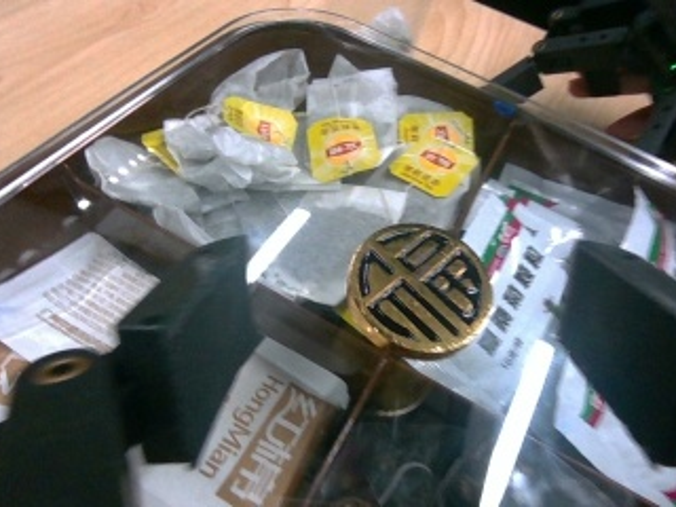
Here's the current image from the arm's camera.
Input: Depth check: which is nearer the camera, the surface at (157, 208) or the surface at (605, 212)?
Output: surface at (157, 208)
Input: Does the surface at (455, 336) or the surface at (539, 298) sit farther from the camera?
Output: surface at (539, 298)
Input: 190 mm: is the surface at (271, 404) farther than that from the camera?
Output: No
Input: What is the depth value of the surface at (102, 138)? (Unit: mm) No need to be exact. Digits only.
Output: 165
